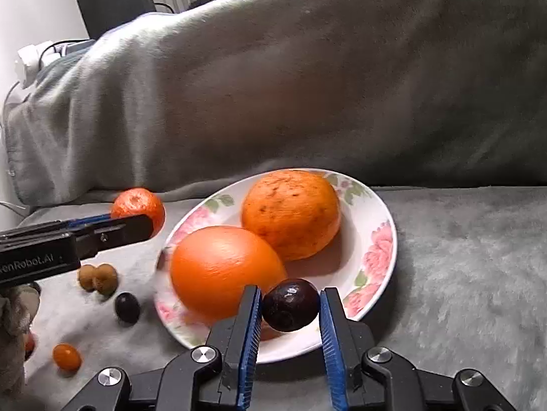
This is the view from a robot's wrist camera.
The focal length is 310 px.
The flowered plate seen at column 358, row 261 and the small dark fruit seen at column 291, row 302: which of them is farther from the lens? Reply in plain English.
Comparing how far the flowered plate seen at column 358, row 261 and the small dark fruit seen at column 291, row 302 are from the camera, the farther is the flowered plate.

